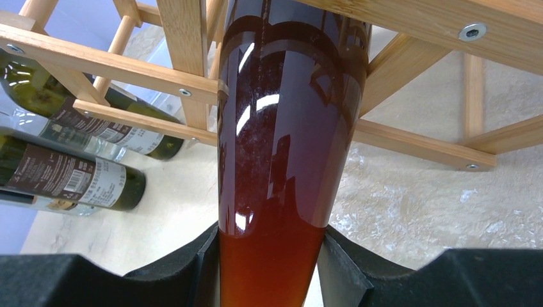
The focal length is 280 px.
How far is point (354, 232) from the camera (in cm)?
24.4
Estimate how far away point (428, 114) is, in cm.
24.3
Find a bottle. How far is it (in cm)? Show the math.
Location: (46, 173)
Edges: (62, 199), (74, 155)
Size in the image = sqrt((74 - 62)^2 + (199 - 155)^2) = 46 px
Physical size: about 6.2 cm
Depth = focal length * physical size / size in the image = 280 * 6.2 / 46 = 37.7 cm
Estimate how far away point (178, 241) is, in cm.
36.7
